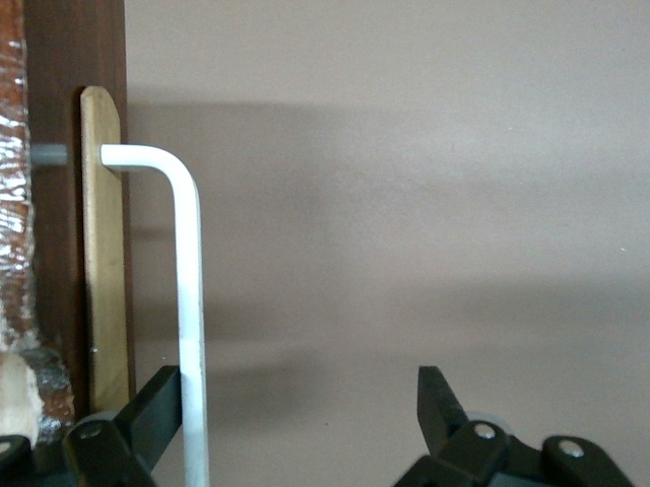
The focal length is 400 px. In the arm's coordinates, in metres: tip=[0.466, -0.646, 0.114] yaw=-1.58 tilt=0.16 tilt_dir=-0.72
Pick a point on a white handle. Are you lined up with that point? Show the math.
White handle: at (188, 305)
Where the gripper would land: (296, 340)
Gap right in the image ≈ -0.039 m
Gap up in the image ≈ 0.043 m
Image right, in the arm's axes = (cos(yaw), sin(yaw)) = (cos(-1.58), sin(-1.58)) = (-0.009, -1.000)
Image up, in the arm's axes = (-sin(yaw), cos(yaw)) = (1.000, -0.009)
Move = gap right × image right + gap up × image up = -0.039 × (-0.009, -1.000) + 0.043 × (1.000, -0.009) = (0.043, 0.039) m
Target = tip + move = (0.466, -0.646) + (0.043, 0.039) = (0.509, -0.607) m
Length of the move = √(0.043² + 0.039²) = 0.058 m
Lined up (within 0.02 m)? 0.058 ≥ 0.02, so no
